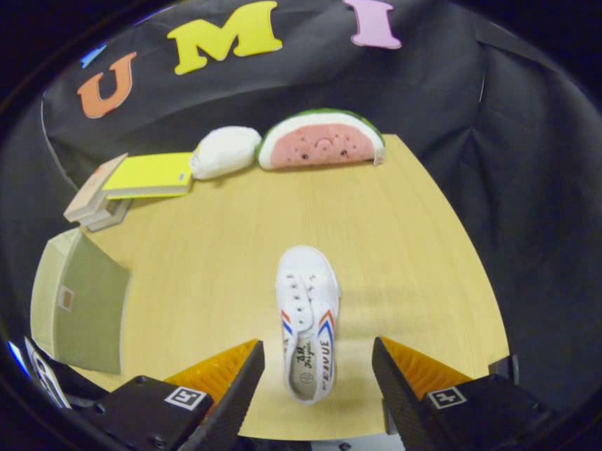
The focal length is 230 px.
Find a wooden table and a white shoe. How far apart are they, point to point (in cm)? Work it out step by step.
Wooden table: at (412, 273), depth ≈ 30.6 cm
White shoe: at (307, 323), depth ≈ 23.2 cm
Offset across the image ≈ 15.6 cm
Depth offset = 30.6 - 23.2 = 7.4 cm
Distance = sqrt(offset across the image^2 + depth offset^2) = sqrt(15.6^2 + 7.4^2) = 17.3 cm
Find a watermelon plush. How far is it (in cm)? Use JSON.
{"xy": [321, 140], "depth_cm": 41.7}
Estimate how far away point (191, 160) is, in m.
0.436
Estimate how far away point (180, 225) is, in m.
0.414
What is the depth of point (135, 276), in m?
0.346
